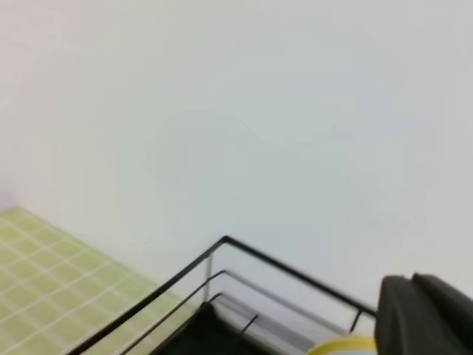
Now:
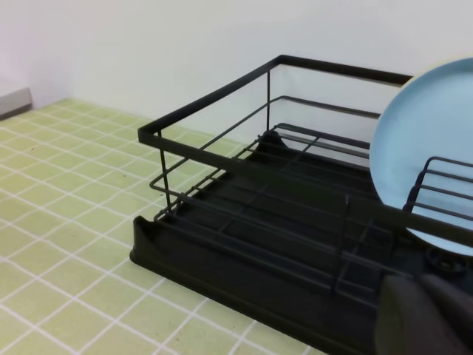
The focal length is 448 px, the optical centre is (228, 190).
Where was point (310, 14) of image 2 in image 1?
[256, 212]
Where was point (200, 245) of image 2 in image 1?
out of view
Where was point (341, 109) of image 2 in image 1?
[278, 299]
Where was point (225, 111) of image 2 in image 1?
[169, 265]
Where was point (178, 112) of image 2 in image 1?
[97, 334]
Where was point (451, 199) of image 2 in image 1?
out of view
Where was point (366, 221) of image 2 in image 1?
out of view
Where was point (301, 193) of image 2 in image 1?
out of view
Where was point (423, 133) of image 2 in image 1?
out of view
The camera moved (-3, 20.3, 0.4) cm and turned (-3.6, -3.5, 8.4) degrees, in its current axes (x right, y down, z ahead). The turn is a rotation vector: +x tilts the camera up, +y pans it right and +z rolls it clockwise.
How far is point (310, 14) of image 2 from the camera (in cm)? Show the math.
Match in image 1: (256, 212)
Lens distortion: small
Corrected for the turn = (256, 212) rotated by (3.6, 3.5, -8.4) degrees = (284, 178)
Shift in y = 178 - 14 = 164 px
Pixels from centre = 178 - 190 = -12 px
Depth = (focal length · move down - pixels from centre · move ahead) / shift = (448 · 20.3 - (-12) · 0.4) / 164 = (9094.4 - (-4.8)) / 164 = 9099.2 / 164 = 55.5 cm
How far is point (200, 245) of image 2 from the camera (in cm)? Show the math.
Match in image 1: out of view, so can't triangulate
Depth ≈ 45.9 cm
